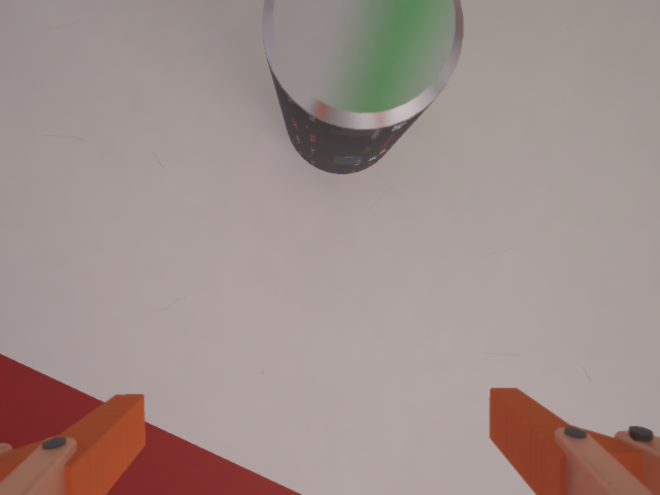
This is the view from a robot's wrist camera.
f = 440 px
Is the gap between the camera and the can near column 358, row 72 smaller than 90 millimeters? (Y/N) N
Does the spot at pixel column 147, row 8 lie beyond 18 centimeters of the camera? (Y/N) Y
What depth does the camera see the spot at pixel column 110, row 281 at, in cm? 25.9
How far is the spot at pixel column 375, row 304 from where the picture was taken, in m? 0.265
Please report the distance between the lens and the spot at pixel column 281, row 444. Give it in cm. 26.6
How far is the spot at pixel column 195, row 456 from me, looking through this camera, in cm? 116.9
